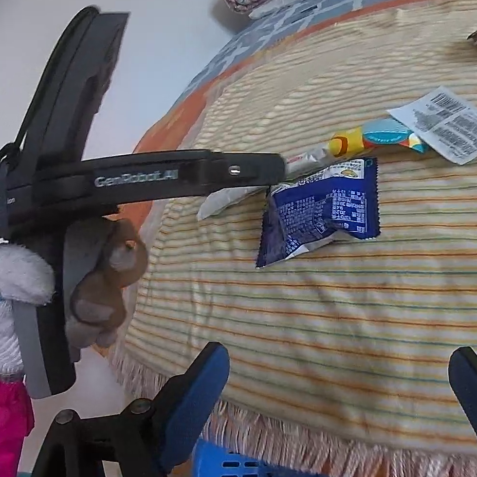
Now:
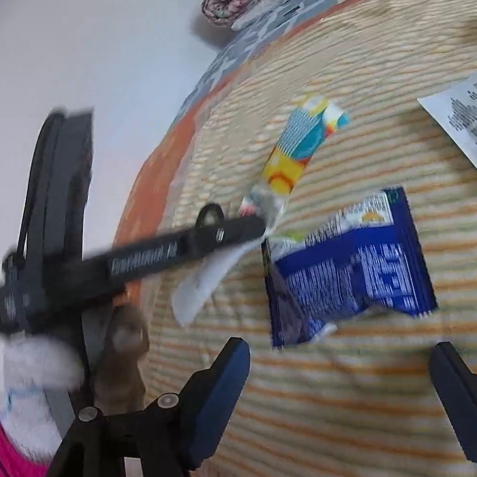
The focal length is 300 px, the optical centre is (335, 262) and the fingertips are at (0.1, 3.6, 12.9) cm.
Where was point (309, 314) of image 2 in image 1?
[289, 232]
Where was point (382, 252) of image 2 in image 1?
[349, 195]
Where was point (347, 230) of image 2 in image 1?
[328, 178]
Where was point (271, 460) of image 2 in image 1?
[243, 370]
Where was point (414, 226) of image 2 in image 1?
[377, 182]
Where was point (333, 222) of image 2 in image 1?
[320, 172]
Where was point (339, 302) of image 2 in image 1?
[311, 223]
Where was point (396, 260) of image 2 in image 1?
[359, 201]
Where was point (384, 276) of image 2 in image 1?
[346, 209]
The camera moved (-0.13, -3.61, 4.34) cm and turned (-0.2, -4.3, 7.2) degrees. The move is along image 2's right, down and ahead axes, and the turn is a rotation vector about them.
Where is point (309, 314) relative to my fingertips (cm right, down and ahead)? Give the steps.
Match in image 1: (289, 232)
Lens distortion: small
Corrected for the turn = (289, 232) rotated by (0.2, 4.3, -7.2) degrees = (308, 236)
Disparity in y = 236 - 314 = -78 px
Pixels from centre = 236 - 262 = -26 px
Depth = (focal length * move down - pixels from centre * move ahead) / disparity = (300 * (-3.61) - (-26) * 4.34) / (-78) = (-1083 - (-112.84)) / (-78) = -970.16 / (-78) = 12.4 cm
Right of the camera = (x - centre x) * depth / focal length = (309 - 335) * 12.4 / 300 = -1.1 cm
Down from the camera = (y - centre y) * depth / focal length = (314 - 262) * 12.4 / 300 = 2.1 cm
From the fingertips = (right, down, depth) - fingertips = (-1.1, 2.1, 12.4) - (0.1, 3.6, 12.9) = (-1.2, -1.5, -0.5) cm
Would closing now pinch that exact spot? maybe
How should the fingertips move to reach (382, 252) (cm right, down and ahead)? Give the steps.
Match in image 1: (349, 195)
Lens distortion: small
Corrected for the turn = (349, 195) rotated by (0.2, 4.3, -7.2) degrees = (363, 191)
Disparity in y = 191 - 252 = -61 px
Pixels from centre = 191 - 262 = -71 px
Depth = (focal length * move down - pixels from centre * move ahead) / disparity = (300 * (-3.61) - (-71) * 4.34) / (-61) = (-1083 - (-308.14)) / (-61) = -774.86 / (-61) = 12.7 cm
Right of the camera = (x - centre x) * depth / focal length = (382 - 335) * 12.7 / 300 = 2.0 cm
Down from the camera = (y - centre y) * depth / focal length = (252 - 262) * 12.7 / 300 = -0.4 cm
From the fingertips = (right, down, depth) - fingertips = (2.0, -0.4, 12.7) - (0.1, 3.6, 12.9) = (1.9, -4.0, -0.2) cm
Would closing now pinch that exact spot? no
